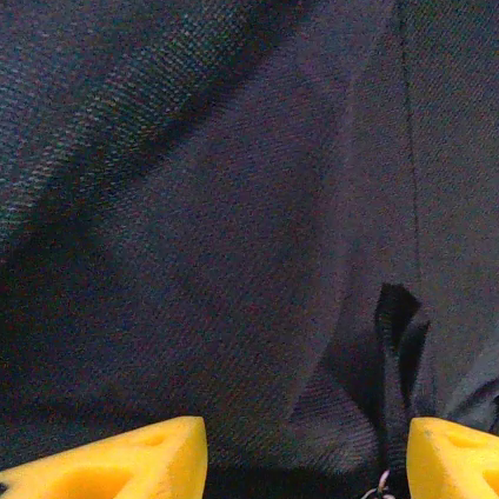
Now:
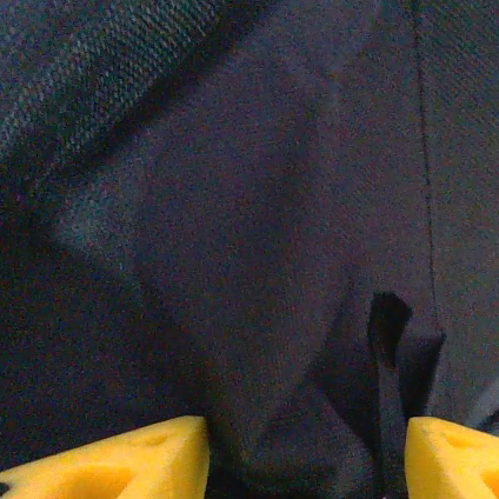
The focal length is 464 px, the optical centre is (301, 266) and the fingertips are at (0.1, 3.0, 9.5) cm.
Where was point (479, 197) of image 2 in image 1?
[457, 193]
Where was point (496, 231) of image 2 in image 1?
[470, 224]
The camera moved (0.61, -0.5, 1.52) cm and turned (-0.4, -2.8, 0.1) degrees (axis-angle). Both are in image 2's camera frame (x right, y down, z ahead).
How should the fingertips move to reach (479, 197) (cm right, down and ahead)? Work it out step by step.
Match in image 1: (457, 193)
Lens distortion: small
Corrected for the turn = (457, 193) rotated by (0.4, 2.8, -0.1) degrees = (483, 188)
Disparity in y = 188 - 197 = -9 px, too small to triangulate
Estimated depth ≈ 13.5 cm
Right of the camera = (x - centre x) * depth / focal length = (479 - 301) * 13.5 / 464 = 5.2 cm
Down from the camera = (y - centre y) * depth / focal length = (197 - 266) * 13.5 / 464 = -2.0 cm
Offset = (right, down, depth) - fingertips = (5.2, -2.0, 13.5) - (0.1, 3.0, 9.5) = (5.1, -5.0, 4.0) cm
Would the fingertips close on that exact spot? no
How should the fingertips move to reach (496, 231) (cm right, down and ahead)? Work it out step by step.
Match in image 1: (470, 224)
Lens distortion: small
Corrected for the turn = (470, 224) rotated by (0.4, 2.8, -0.1) degrees = (496, 220)
Disparity in y = 220 - 231 = -11 px
Pixels from centre = 220 - 266 = -46 px
Depth = (focal length * move down - pixels from centre * move ahead) / disparity = (464 * (-0.5) - (-46) * 1.52) / (-11) = (-232 - (-69.92)) / (-11) = -162.08 / (-11) = 14.7 cm
Right of the camera = (x - centre x) * depth / focal length = (496 - 301) * 14.7 / 464 = 6.2 cm
Down from the camera = (y - centre y) * depth / focal length = (231 - 266) * 14.7 / 464 = -1.1 cm
Offset = (right, down, depth) - fingertips = (6.2, -1.1, 14.7) - (0.1, 3.0, 9.5) = (6.1, -4.1, 5.2) cm
Would the fingertips close on that exact spot? no
